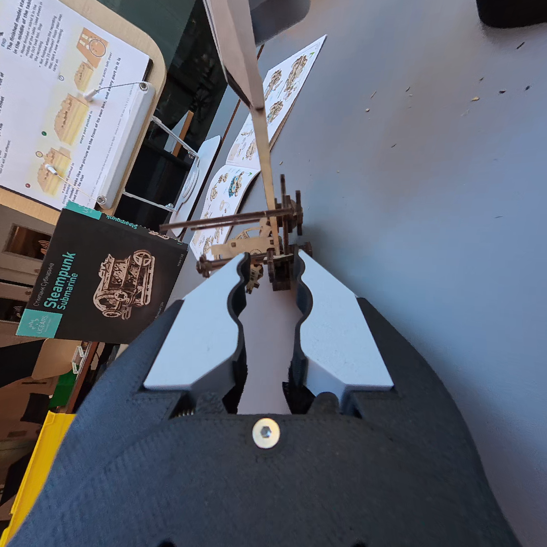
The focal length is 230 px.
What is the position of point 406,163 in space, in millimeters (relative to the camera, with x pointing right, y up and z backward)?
(76, 63, -131)

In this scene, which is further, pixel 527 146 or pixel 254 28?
pixel 254 28

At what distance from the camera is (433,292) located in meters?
0.102

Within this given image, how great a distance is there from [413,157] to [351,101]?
92 millimetres

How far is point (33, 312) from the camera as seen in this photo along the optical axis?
0.316 meters

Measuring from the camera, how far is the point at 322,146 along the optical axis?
196 millimetres

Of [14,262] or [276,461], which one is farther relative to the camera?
[14,262]

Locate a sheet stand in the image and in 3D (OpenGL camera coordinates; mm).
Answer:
(74,97), at (-310, 273, -357)

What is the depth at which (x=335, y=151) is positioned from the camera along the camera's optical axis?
18.1 centimetres

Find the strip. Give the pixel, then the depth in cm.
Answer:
(265, 153), 13.1 cm

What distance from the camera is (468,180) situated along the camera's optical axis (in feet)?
0.343

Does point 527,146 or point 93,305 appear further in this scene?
point 93,305

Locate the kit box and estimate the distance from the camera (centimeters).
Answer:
[100, 281], 34.8 centimeters

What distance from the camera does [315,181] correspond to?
18.9 centimetres

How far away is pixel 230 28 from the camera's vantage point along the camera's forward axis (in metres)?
0.105

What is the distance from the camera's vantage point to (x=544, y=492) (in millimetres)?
66

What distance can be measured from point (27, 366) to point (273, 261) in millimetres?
2312

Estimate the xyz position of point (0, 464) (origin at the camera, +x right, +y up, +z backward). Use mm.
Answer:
(-5777, -4043, -4850)

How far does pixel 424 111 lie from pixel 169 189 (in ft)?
4.533

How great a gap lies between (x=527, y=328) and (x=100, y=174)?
1.695 ft
